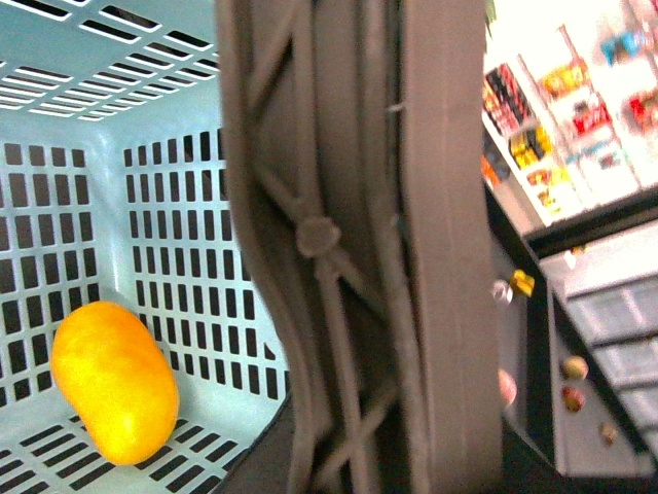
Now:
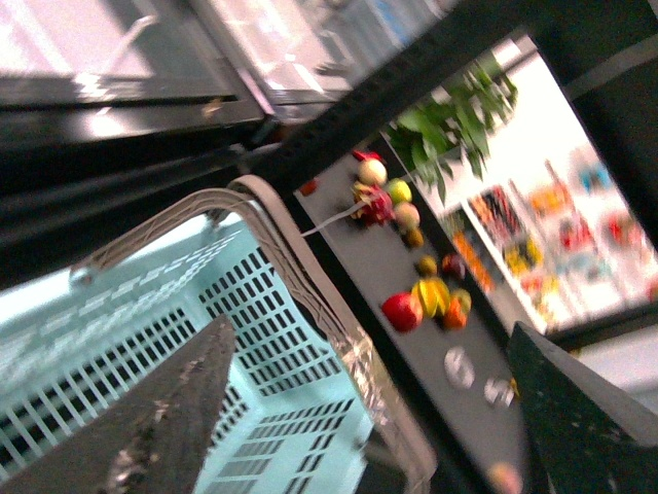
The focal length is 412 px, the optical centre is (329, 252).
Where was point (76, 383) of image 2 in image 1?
out of view
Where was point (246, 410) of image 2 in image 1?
hidden
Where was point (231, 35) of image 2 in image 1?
out of view
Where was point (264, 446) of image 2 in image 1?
hidden
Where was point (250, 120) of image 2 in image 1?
out of view
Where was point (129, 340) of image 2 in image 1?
out of view
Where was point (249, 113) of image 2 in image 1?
out of view
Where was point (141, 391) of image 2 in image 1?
on the gripper
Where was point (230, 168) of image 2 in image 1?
out of view
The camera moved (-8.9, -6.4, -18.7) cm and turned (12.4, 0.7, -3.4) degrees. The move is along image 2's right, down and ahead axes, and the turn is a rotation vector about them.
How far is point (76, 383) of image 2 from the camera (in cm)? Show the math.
Same point in image 1: out of view, so can't triangulate
Estimated depth ≈ 43.8 cm
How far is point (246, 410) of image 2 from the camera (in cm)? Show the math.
Same point in image 1: hidden, so can't triangulate
Estimated depth ≈ 57.0 cm
